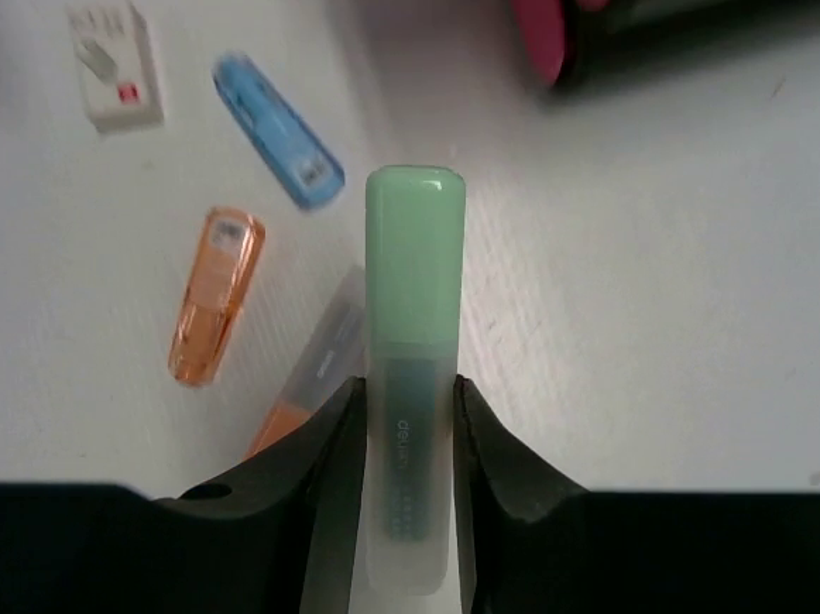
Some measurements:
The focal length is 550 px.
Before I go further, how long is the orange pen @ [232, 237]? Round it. 9 centimeters.
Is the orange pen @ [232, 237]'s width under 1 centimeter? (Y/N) N.
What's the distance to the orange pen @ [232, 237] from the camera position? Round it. 26 centimeters.
